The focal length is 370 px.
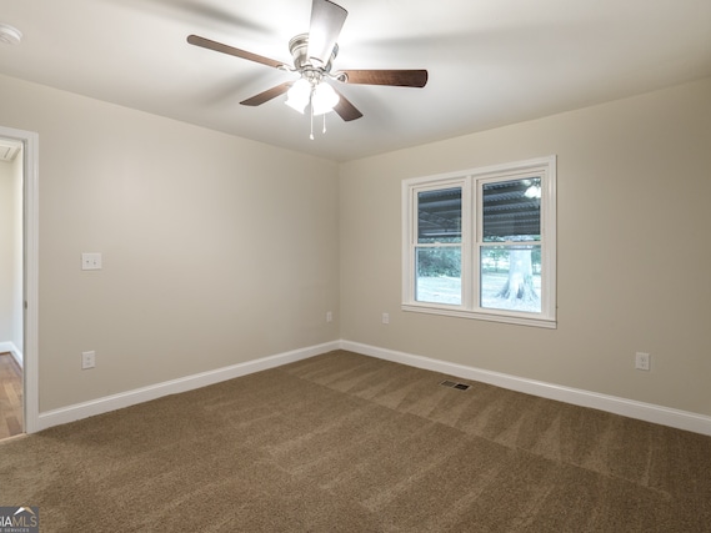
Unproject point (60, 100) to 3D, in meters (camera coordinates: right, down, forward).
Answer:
(-2.19, -1.23, 2.79)

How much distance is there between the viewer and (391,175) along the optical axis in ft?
14.6

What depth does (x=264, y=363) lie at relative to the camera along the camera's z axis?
415 cm

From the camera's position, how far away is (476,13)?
6.18 feet

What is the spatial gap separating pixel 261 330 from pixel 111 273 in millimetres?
1577

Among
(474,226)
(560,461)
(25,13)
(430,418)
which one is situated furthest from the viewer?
(474,226)

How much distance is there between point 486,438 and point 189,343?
273cm

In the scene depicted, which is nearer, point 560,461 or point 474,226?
point 560,461

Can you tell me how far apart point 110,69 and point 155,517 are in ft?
8.75

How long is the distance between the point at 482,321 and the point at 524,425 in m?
1.14

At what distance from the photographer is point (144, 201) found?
325 centimetres

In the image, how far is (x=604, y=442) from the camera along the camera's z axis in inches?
99.5

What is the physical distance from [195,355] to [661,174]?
13.8ft

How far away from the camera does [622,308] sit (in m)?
2.95

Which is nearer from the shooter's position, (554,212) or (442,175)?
(554,212)

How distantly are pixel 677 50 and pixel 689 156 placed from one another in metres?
0.82

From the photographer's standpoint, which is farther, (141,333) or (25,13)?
(141,333)

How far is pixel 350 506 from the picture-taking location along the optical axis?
192 cm

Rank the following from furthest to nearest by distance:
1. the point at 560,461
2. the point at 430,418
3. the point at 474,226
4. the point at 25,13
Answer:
the point at 474,226, the point at 430,418, the point at 560,461, the point at 25,13

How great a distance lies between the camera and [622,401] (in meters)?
2.94

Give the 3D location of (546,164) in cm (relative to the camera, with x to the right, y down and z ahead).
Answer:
(171, -91, 332)

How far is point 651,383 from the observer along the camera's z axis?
2.83m

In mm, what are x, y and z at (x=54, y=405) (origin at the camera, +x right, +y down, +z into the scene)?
(-2252, 1038, 2810)
